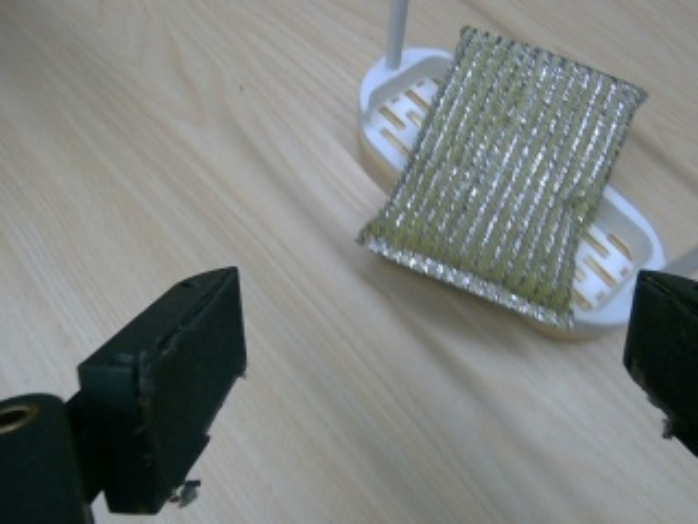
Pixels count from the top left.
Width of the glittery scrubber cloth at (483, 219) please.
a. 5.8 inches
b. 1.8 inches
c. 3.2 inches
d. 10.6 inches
c.
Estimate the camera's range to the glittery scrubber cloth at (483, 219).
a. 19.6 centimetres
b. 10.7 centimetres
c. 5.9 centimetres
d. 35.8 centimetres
a.
